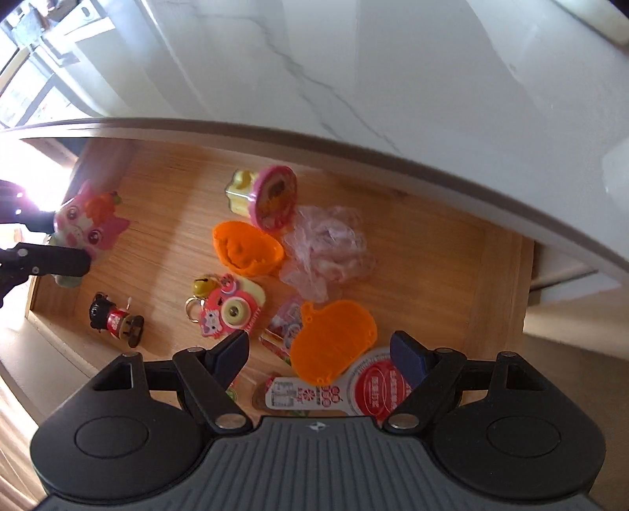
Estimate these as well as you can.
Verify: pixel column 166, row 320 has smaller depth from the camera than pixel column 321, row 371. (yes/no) no
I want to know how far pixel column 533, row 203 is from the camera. I'd estimate 0.078 m.
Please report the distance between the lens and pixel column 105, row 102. It's roughly 0.101 m from the lens.
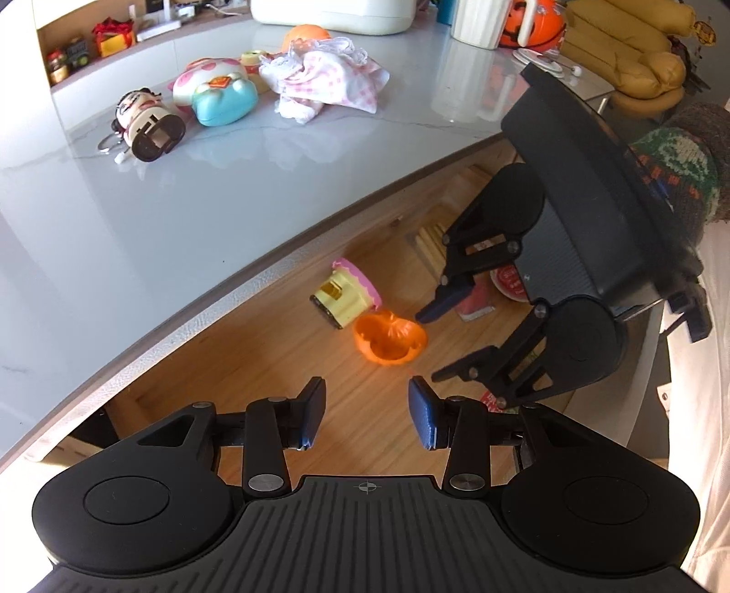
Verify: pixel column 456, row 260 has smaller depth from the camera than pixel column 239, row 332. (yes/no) yes
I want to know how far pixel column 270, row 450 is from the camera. I'd estimate 0.073 m.
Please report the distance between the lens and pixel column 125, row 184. It's roughly 0.134 m from the lens.
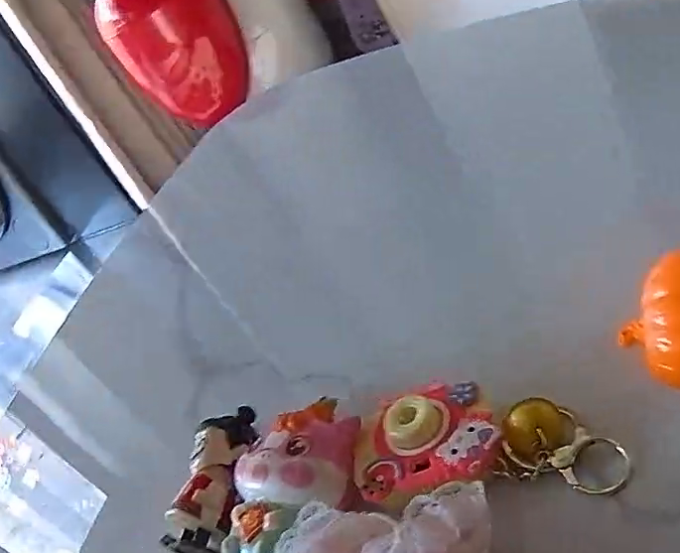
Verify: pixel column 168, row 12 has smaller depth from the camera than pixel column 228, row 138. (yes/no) no
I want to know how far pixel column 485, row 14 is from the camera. I'd estimate 1.489 m.
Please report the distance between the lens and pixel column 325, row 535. It's roughly 0.208 m from the lens.
